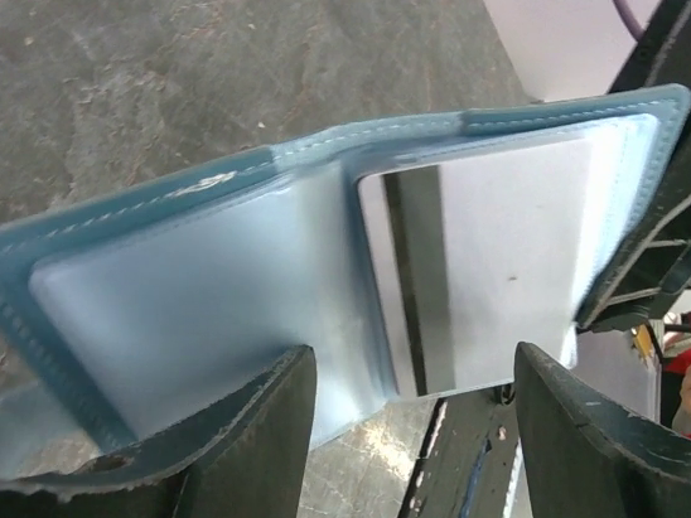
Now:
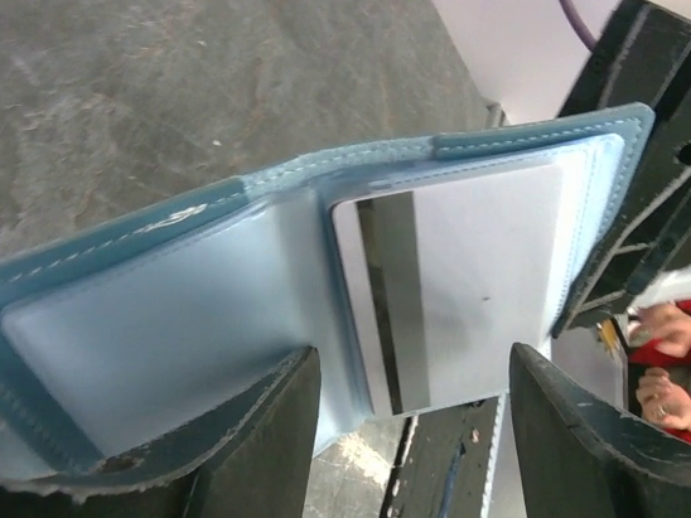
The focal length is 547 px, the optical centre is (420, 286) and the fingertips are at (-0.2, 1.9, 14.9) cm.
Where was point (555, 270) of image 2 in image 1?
[583, 253]
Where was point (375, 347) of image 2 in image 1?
[400, 326]
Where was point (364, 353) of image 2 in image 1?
[389, 331]
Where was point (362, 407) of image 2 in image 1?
[386, 388]
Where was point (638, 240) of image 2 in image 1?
[676, 235]
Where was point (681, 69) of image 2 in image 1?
out of view
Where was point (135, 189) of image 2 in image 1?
[180, 166]
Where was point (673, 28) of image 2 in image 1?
out of view
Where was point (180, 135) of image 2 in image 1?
[226, 115]
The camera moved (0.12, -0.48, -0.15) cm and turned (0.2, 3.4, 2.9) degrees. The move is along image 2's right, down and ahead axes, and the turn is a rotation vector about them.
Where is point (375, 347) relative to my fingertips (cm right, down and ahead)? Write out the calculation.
In image 1: (400, 326)
Lens distortion: small
Corrected for the turn = (400, 326) rotated by (-0.2, -3.4, -2.9) degrees = (370, 330)
Disparity in y = 330 - 347 = -17 px
Pixels from centre = 330 - 286 = 44 px
Depth = (focal length · move down - pixels from centre · move ahead) / disparity = (547 · (-0.48) - 44 · (-0.15)) / (-17) = (-262.56 - (-6.6)) / (-17) = -255.96 / (-17) = 15.1 cm
Right of the camera = (x - centre x) · depth / focal length = (375 - 420) · 15.1 / 547 = -1.2 cm
Down from the camera = (y - centre y) · depth / focal length = (347 - 286) · 15.1 / 547 = 1.7 cm
Offset = (right, down, depth) - fingertips = (-1.2, 1.7, 15.1) - (-0.2, 1.9, 14.9) = (-1.0, -0.2, 0.2) cm
If I closed now, would that point be between the fingertips? yes
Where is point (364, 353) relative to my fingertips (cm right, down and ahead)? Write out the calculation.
In image 1: (389, 331)
Lens distortion: small
Corrected for the turn = (389, 331) rotated by (-0.2, -3.4, -2.9) degrees = (359, 335)
Disparity in y = 335 - 353 = -18 px
Pixels from centre = 335 - 286 = 49 px
Depth = (focal length · move down - pixels from centre · move ahead) / disparity = (547 · (-0.48) - 49 · (-0.15)) / (-18) = (-262.56 - (-7.35)) / (-18) = -255.21 / (-18) = 14.2 cm
Right of the camera = (x - centre x) · depth / focal length = (364 - 420) · 14.2 / 547 = -1.5 cm
Down from the camera = (y - centre y) · depth / focal length = (353 - 286) · 14.2 / 547 = 1.7 cm
Offset = (right, down, depth) - fingertips = (-1.5, 1.7, 14.2) - (-0.2, 1.9, 14.9) = (-1.3, -0.2, -0.7) cm
If I closed now, would that point be between the fingertips? yes
